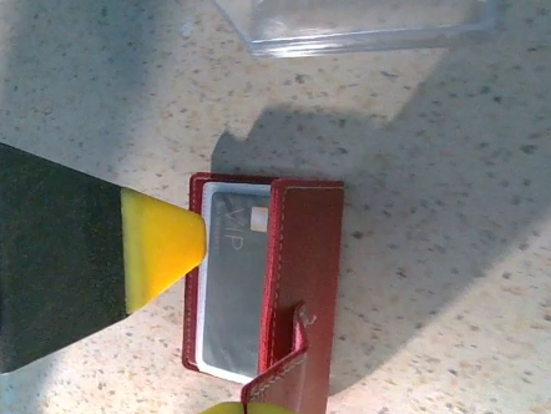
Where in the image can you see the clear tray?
(364, 6)

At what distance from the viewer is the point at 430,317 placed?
0.20 m

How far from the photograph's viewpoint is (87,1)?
29.0cm

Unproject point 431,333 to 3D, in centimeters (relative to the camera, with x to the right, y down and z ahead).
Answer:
(6.3, 5.2, 19.9)

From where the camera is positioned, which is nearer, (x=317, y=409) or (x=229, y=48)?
(x=317, y=409)

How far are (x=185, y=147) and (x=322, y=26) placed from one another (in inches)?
3.57

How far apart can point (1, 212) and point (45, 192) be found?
0.45 inches

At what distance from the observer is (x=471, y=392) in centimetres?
19.2

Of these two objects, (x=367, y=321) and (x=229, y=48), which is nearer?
(x=367, y=321)

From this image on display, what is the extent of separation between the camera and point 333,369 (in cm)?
22.0

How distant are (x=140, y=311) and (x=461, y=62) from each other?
206 millimetres

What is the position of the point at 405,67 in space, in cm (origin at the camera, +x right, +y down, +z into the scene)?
(5.1, -5.5, 20.2)

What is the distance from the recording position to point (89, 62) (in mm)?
292

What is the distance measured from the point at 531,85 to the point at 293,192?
93 millimetres

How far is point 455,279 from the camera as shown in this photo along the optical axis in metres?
0.19

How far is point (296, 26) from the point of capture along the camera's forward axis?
22.5 cm

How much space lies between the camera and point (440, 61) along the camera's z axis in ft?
0.64

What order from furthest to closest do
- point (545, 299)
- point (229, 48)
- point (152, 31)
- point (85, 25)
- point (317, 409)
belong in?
point (85, 25) > point (152, 31) > point (229, 48) > point (317, 409) > point (545, 299)
